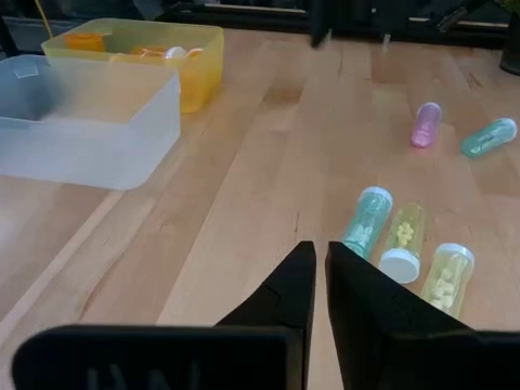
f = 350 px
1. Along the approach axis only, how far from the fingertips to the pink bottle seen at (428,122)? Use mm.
Moving straight along its axis, the tool tip reaches the level of the pink bottle seen at (428,122) after 300 millimeters.
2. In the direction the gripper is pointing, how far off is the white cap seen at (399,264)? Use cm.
Depth-wise, along the approach, the white cap seen at (399,264) lies in front of the fingers by 11.4 centimeters.
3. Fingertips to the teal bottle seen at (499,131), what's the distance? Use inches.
Measured at the fingertips, my distance to the teal bottle seen at (499,131) is 14.0 inches.
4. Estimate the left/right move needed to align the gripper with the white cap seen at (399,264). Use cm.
Measured sideways from the fingers, the position of the white cap seen at (399,264) is 6.6 centimeters to the right.
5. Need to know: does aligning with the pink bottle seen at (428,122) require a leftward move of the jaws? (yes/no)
no
